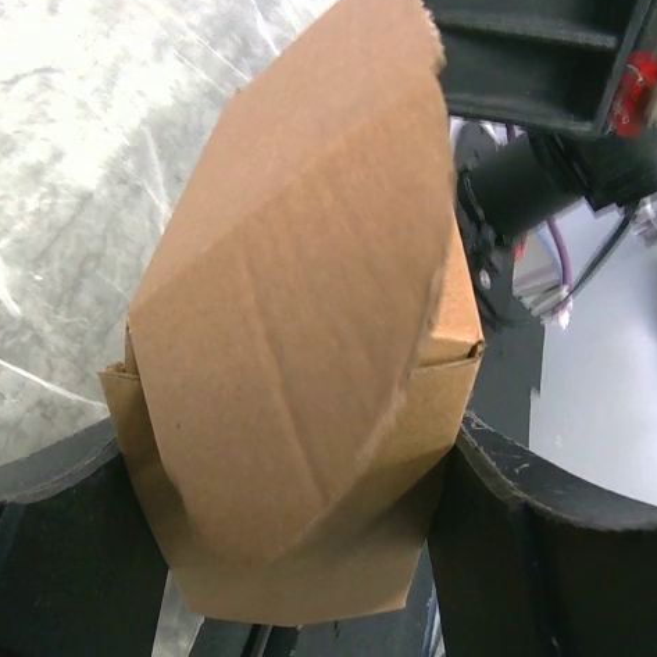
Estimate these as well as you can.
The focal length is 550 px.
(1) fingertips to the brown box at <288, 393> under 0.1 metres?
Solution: yes
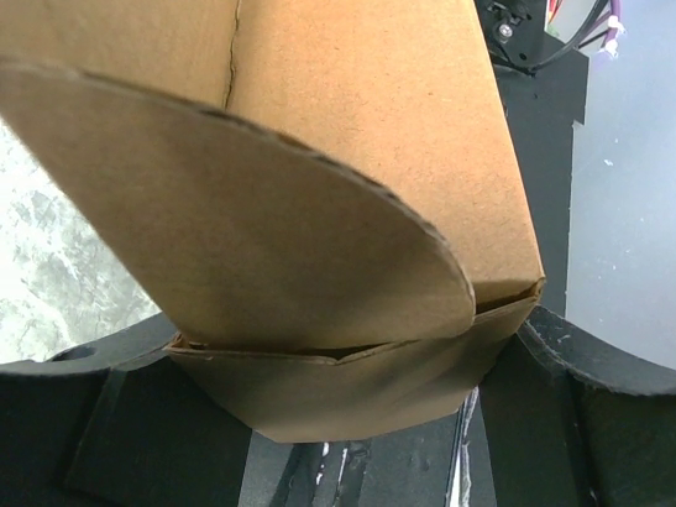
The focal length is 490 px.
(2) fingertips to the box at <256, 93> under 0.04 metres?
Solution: no
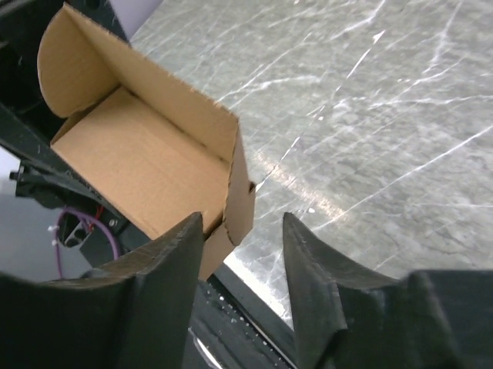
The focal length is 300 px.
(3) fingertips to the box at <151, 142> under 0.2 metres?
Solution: yes
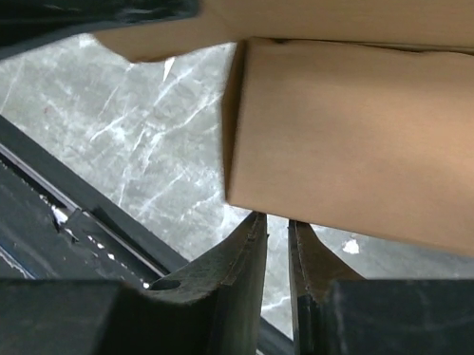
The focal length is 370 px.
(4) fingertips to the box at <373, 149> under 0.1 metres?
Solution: yes
